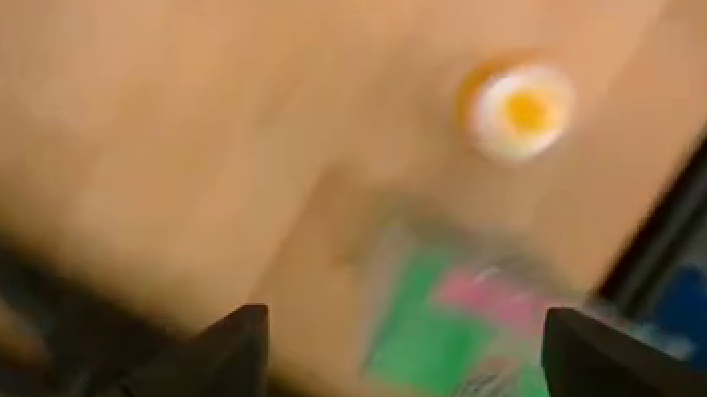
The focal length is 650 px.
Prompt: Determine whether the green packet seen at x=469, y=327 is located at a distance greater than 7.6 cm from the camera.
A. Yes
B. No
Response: A. Yes

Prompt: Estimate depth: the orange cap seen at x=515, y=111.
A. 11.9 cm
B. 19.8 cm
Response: B. 19.8 cm

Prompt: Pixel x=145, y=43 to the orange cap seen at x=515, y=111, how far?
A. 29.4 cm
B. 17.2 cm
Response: B. 17.2 cm

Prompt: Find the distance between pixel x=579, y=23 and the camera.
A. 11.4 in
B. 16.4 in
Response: A. 11.4 in

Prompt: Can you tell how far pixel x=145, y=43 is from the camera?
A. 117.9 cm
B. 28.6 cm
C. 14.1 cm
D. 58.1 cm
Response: B. 28.6 cm

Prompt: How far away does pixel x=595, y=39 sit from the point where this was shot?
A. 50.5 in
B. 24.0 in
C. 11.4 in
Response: C. 11.4 in

